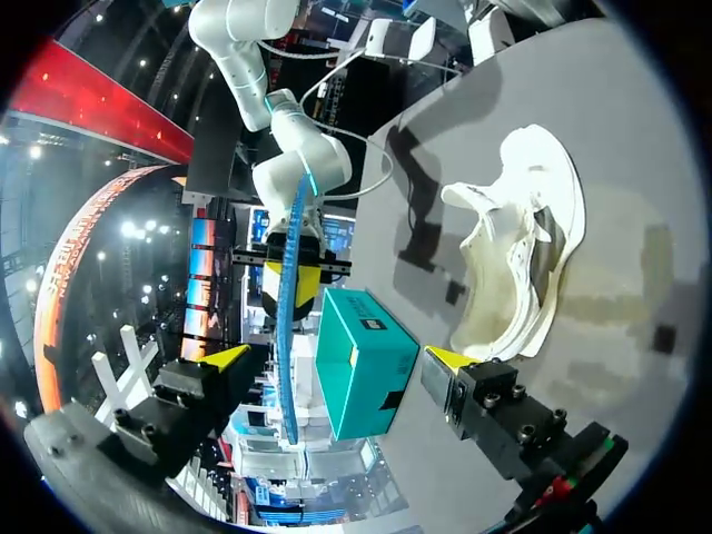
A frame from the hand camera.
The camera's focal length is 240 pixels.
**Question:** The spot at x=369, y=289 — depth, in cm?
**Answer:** The distance between the lens and the spot at x=369, y=289 is 76.9 cm.

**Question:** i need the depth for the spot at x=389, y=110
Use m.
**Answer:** Looking through the camera, the spot at x=389, y=110 is about 2.220 m away.

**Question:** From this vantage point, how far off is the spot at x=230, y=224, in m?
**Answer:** In camera coordinates, the spot at x=230, y=224 has a depth of 5.772 m.

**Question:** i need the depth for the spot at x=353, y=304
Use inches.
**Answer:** The depth of the spot at x=353, y=304 is 25.7 in.

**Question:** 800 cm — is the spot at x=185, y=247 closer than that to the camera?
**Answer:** yes

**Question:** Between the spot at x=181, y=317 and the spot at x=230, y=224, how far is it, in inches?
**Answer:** Measured point to point, the spot at x=230, y=224 and the spot at x=181, y=317 are 125.3 in apart.

